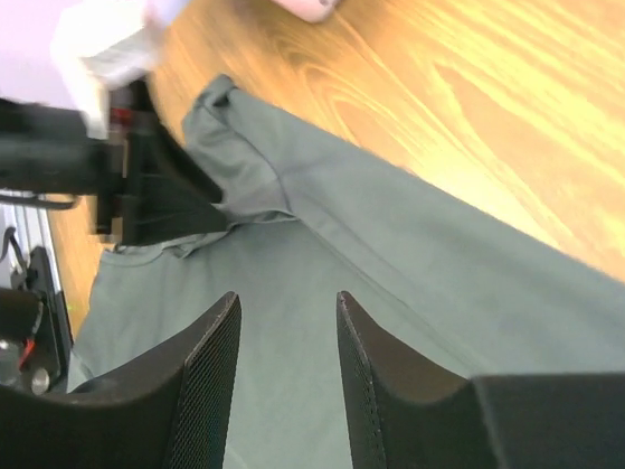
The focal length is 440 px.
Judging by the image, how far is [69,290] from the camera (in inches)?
20.66

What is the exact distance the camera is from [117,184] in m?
0.285

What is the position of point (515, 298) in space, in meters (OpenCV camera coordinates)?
(0.125, 0.039, 0.271)

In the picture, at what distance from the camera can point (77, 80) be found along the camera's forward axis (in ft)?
0.759

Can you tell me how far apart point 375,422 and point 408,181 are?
0.908 ft

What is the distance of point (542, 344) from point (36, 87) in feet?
2.253

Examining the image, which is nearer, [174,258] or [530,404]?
[530,404]

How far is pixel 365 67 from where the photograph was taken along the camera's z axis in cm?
39.0

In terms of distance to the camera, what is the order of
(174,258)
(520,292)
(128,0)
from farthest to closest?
(174,258)
(520,292)
(128,0)

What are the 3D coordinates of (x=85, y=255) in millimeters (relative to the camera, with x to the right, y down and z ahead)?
(-278, 26, 529)

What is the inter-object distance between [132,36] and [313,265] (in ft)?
0.672

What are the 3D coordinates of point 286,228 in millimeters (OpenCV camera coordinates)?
(-22, -5, 380)

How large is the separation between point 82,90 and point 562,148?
0.961 feet

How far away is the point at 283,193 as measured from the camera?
0.387m

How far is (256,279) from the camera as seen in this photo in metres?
0.380

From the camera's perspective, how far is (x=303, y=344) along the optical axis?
339 mm

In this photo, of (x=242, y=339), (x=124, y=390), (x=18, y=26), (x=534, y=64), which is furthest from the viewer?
(x=18, y=26)

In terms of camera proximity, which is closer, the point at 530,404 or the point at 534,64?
the point at 530,404

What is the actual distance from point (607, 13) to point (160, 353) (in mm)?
354

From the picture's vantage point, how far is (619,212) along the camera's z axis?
260 mm

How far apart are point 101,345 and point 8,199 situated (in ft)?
0.672

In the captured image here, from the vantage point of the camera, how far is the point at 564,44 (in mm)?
307
